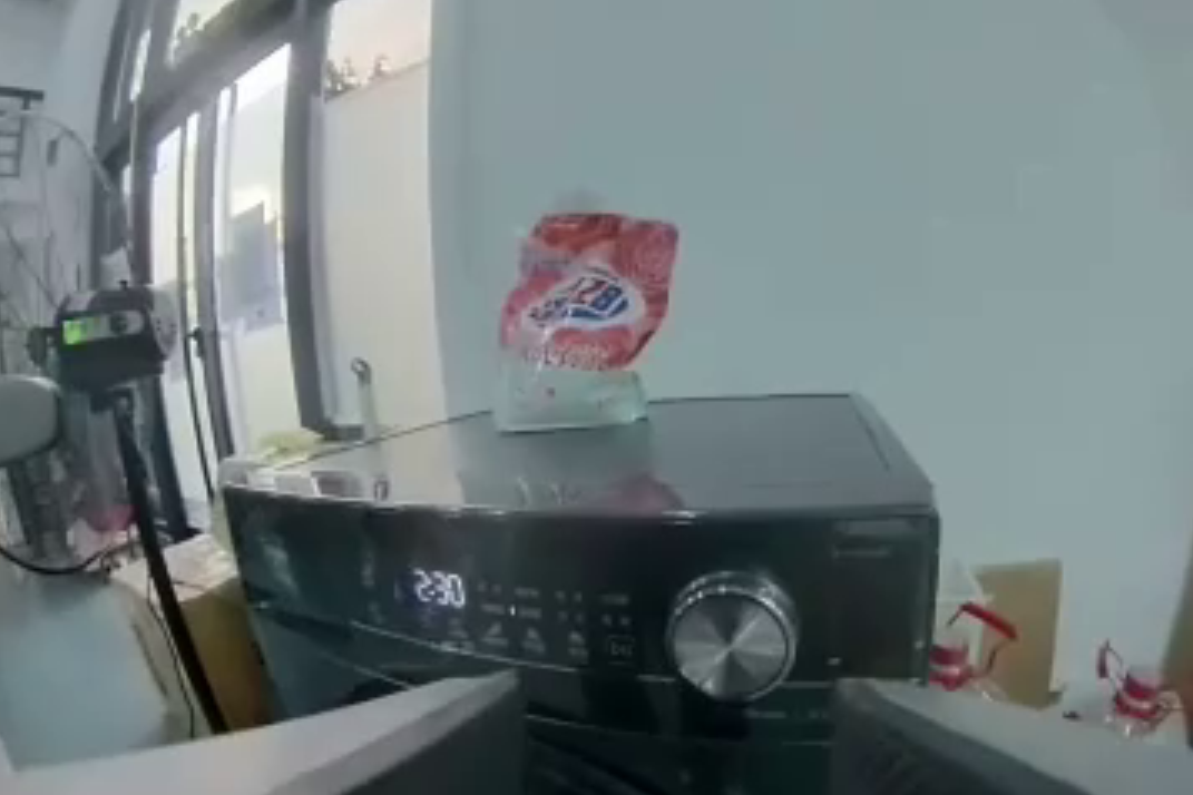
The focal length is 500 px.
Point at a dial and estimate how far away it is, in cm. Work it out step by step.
Location: (736, 632)
Edges: (666, 638), (797, 638)
Apparent size = 797 - 666 = 131 px
Physical size ≈ 6.5 cm
Depth = focal length · physical size / apparent size = 500 · 6.5 / 131 = 24.8 cm
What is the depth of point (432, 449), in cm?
49.3
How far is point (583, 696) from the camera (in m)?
0.278
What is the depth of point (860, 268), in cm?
92.0
